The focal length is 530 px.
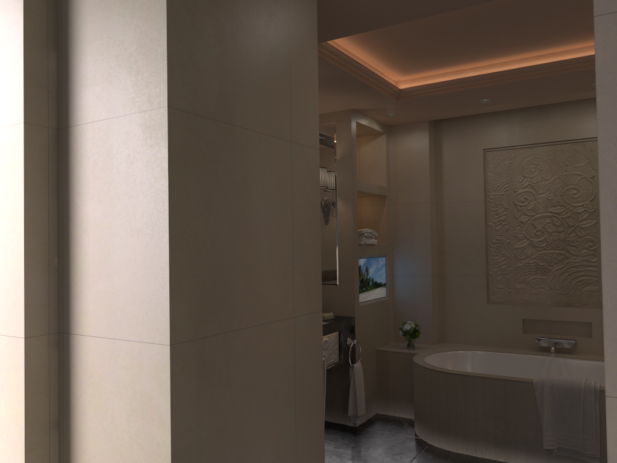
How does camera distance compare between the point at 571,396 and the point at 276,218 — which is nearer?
the point at 276,218

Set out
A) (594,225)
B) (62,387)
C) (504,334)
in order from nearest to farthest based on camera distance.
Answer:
1. (62,387)
2. (594,225)
3. (504,334)

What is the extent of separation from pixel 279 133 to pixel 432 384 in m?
2.56

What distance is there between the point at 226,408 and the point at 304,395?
443 millimetres

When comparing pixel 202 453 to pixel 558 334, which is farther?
pixel 558 334

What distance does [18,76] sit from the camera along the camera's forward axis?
1.59 meters

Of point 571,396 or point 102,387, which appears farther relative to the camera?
point 571,396

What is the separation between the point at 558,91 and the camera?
3854mm

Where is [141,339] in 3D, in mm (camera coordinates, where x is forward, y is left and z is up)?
(1464, 456, -296)

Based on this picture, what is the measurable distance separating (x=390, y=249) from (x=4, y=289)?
143 inches

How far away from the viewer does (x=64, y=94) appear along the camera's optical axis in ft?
5.45

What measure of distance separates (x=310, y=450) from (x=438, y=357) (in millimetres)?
2595

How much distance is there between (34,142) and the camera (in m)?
1.60

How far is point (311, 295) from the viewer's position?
2.03 metres

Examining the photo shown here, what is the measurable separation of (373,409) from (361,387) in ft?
1.78

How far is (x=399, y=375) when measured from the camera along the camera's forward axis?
4.39 metres

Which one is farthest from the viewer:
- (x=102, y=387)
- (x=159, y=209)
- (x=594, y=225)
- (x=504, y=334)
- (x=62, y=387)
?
(x=504, y=334)

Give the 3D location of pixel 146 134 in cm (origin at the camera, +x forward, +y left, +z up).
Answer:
(146, 44, 27)

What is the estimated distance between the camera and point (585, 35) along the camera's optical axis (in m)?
3.19

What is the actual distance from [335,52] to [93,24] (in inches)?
70.3

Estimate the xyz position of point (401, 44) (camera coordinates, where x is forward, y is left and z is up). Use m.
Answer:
(3.28, -0.57, 1.15)

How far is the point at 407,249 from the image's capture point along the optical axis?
15.7 ft

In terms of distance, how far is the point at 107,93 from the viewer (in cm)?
155
